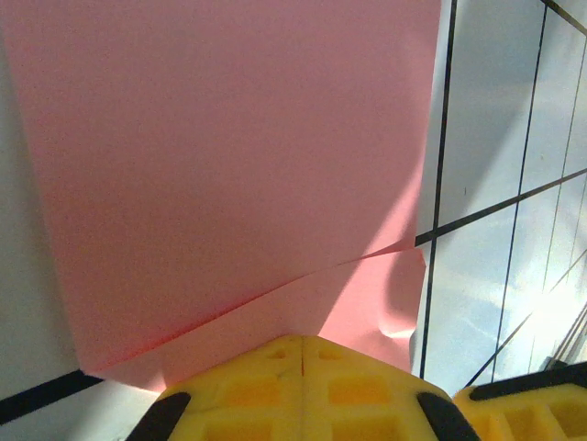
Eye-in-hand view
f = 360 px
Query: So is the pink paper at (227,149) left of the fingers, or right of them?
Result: Left.
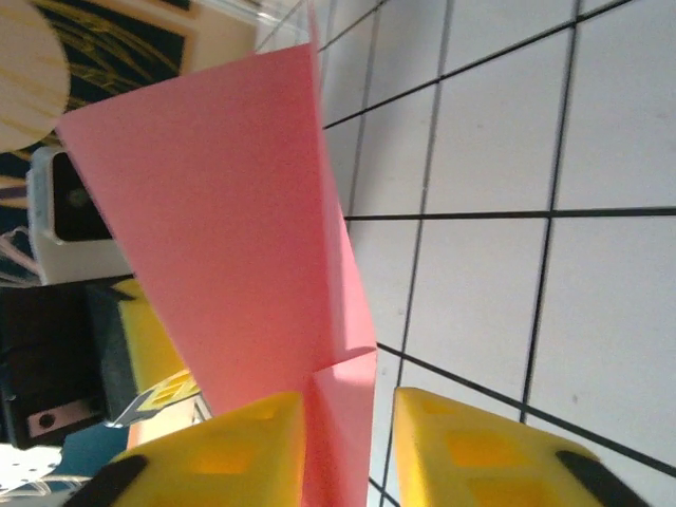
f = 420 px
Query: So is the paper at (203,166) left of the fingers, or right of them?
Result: Left.
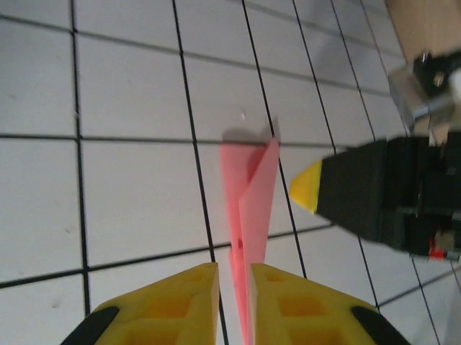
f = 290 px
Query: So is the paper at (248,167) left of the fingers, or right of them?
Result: Right.
